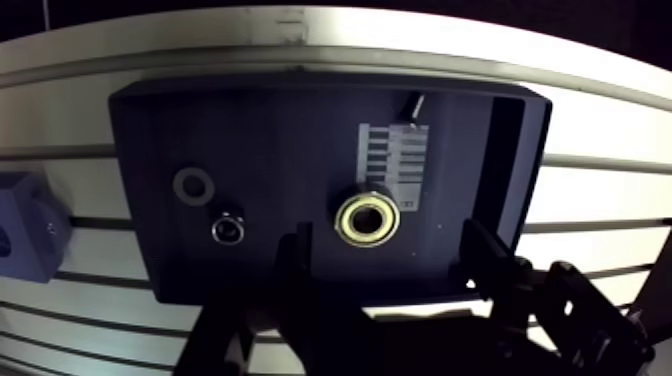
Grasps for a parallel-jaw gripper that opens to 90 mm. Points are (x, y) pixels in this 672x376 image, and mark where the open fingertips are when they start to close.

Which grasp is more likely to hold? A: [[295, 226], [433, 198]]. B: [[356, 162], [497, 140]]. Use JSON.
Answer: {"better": "A", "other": "misses"}

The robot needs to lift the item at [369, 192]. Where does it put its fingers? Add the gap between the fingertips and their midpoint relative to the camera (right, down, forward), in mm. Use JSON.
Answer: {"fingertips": [[315, 224], [414, 200]], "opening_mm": 56, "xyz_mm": [24, 11, 207]}

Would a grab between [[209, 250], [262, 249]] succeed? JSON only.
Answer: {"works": false, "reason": "misses"}

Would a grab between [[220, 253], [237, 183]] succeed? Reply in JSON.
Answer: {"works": true}

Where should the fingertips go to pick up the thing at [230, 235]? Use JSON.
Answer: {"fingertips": [[195, 208], [264, 232]]}

